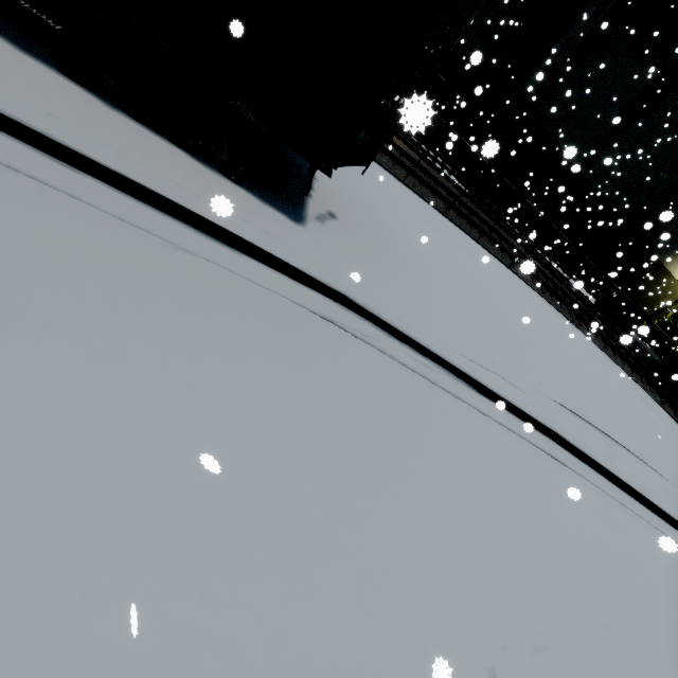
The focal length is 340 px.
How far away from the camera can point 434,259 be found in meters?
8.18

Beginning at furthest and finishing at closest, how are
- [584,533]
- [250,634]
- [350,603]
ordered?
[584,533] > [350,603] > [250,634]

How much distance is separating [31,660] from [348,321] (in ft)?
12.8

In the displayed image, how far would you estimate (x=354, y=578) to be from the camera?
2707 mm

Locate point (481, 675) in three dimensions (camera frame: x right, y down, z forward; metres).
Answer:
(1.20, 2.82, 2.85)

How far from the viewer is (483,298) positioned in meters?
8.60

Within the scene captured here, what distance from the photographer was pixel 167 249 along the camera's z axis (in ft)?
12.0

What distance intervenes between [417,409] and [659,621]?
190 inches

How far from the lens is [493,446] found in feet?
16.8

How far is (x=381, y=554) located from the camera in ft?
9.75

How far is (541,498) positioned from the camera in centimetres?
505

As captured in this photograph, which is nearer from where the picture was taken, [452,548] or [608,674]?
[452,548]

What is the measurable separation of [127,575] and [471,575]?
3.12m

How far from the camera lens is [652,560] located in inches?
235

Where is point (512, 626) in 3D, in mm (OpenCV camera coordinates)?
(1700, 2824, 3328)

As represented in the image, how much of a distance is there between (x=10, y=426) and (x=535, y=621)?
16.3ft

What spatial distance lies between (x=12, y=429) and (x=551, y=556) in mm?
5689

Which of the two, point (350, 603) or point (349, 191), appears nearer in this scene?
point (350, 603)

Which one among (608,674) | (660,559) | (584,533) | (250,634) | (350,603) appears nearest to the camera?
(250,634)

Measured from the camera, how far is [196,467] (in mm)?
2516

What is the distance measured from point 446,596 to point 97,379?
11.4 ft

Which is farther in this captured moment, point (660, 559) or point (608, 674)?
point (660, 559)

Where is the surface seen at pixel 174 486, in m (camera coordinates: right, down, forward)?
(-1.14, 1.03, 2.35)
